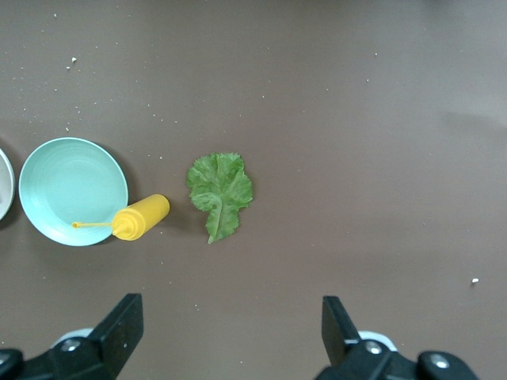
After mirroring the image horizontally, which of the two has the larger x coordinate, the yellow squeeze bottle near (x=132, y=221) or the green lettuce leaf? the yellow squeeze bottle
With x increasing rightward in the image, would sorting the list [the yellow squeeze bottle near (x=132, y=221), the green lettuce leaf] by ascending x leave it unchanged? yes
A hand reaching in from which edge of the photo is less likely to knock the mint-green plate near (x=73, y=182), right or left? right
